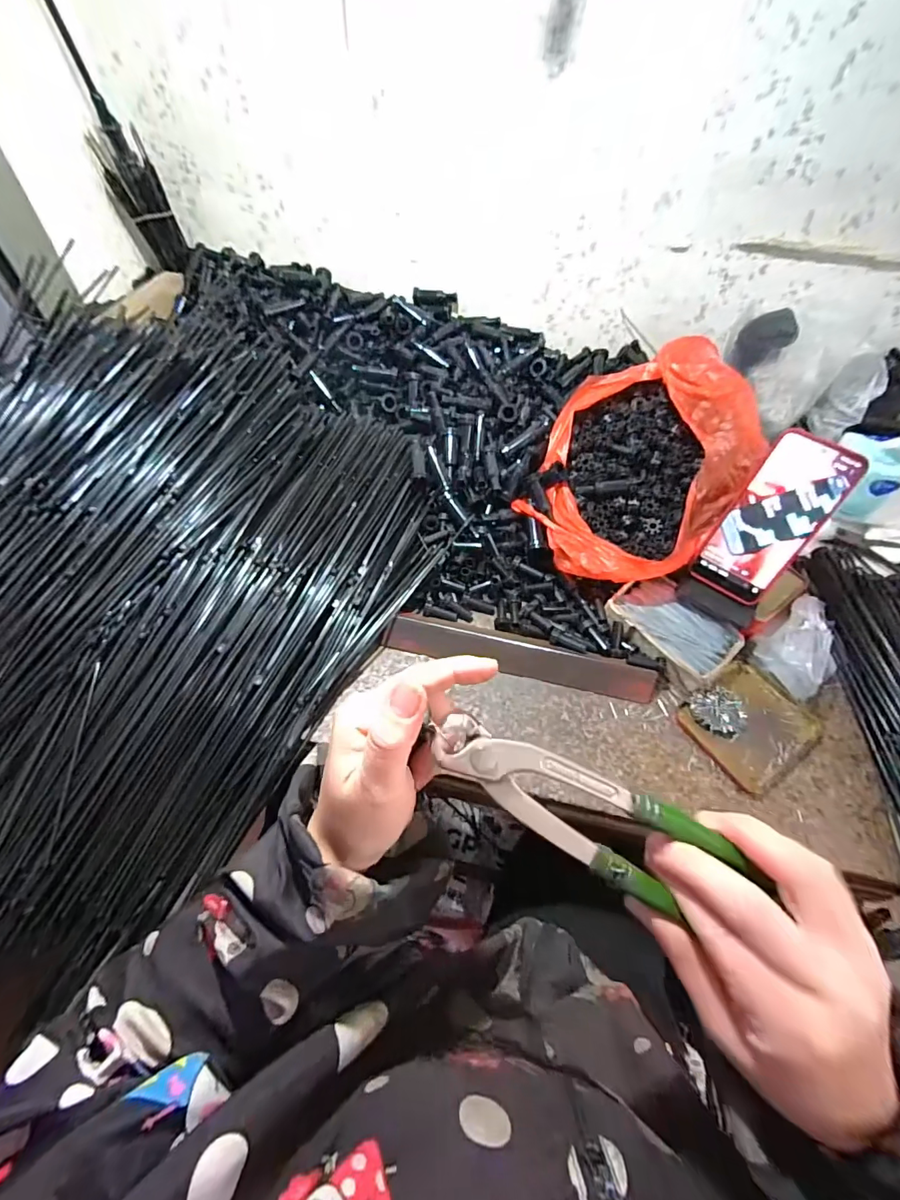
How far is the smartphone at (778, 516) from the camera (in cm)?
46.7
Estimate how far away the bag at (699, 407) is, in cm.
53.0
